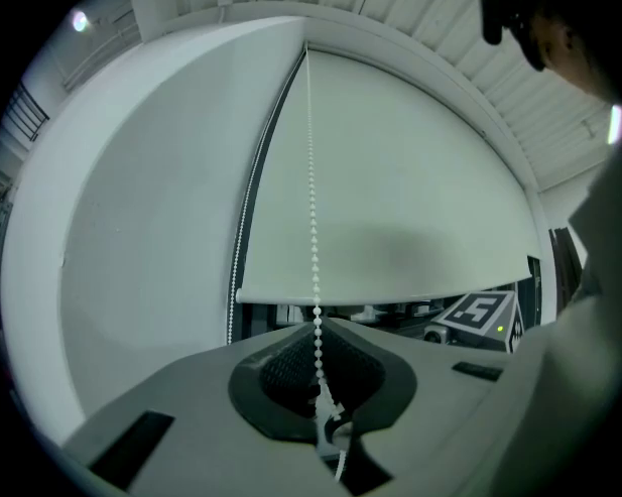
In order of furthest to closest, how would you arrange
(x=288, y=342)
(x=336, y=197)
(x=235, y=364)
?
(x=336, y=197), (x=288, y=342), (x=235, y=364)

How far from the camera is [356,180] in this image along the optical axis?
0.887ft

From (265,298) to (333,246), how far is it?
5.08 inches

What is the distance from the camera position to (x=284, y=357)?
66 millimetres

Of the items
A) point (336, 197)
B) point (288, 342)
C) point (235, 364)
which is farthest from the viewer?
point (336, 197)

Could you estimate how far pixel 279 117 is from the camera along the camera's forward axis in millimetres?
301

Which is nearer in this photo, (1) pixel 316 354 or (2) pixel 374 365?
(2) pixel 374 365

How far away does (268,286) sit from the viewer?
214mm

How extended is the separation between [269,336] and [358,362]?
5.0 centimetres

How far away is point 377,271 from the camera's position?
0.23 metres

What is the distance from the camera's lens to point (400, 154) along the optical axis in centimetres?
31.1

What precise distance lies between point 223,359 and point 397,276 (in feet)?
0.85

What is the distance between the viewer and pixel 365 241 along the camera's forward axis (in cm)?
24.2

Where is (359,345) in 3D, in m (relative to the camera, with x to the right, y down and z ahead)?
(0.024, 0.049, 0.067)

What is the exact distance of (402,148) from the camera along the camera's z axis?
31.9cm

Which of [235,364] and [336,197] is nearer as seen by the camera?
[235,364]

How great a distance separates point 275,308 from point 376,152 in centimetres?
38.3

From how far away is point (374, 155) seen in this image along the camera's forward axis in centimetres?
29.7

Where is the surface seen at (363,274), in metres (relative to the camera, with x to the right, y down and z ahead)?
(0.083, 0.042, 0.230)

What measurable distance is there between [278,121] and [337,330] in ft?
1.39

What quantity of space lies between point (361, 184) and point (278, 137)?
204mm

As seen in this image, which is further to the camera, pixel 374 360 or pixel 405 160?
pixel 405 160

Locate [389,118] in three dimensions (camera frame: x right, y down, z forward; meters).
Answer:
(0.242, -0.405, 0.352)
